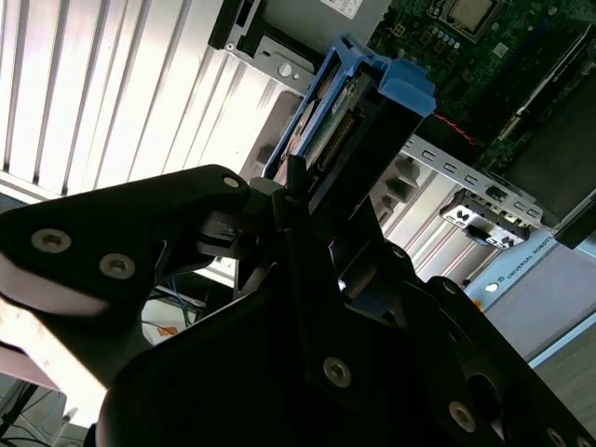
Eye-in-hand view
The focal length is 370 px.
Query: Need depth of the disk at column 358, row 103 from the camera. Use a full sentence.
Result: The picture puts the disk at column 358, row 103 at a depth of 13.1 centimetres.
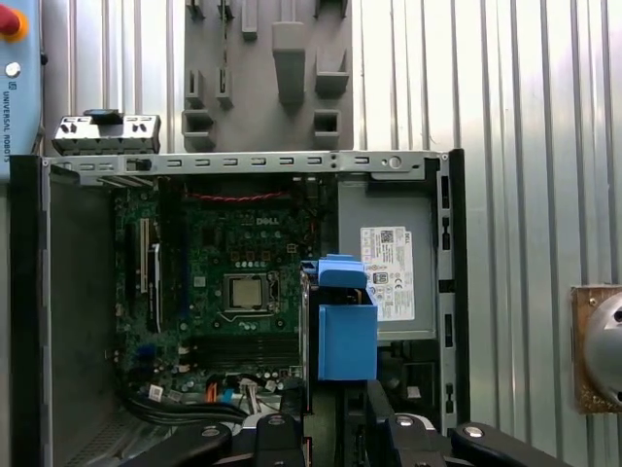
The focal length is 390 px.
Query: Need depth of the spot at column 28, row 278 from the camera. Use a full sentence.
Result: The picture puts the spot at column 28, row 278 at a depth of 29.5 centimetres.
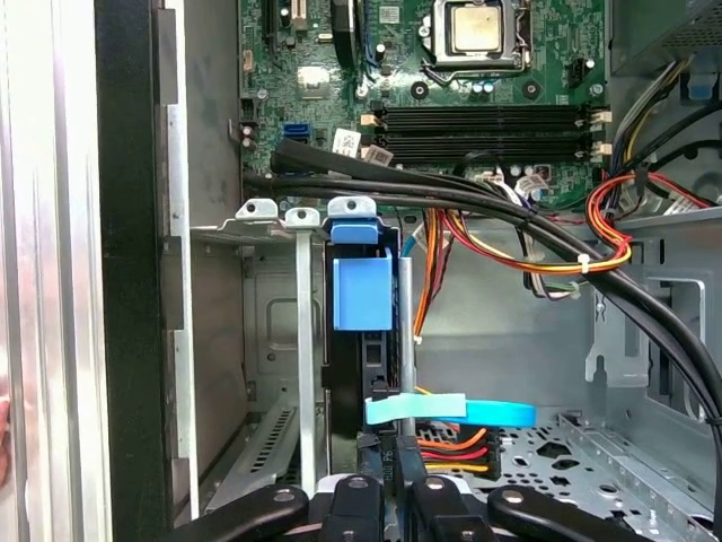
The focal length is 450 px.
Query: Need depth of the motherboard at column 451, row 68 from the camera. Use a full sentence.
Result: The picture puts the motherboard at column 451, row 68 at a depth of 29.4 centimetres.
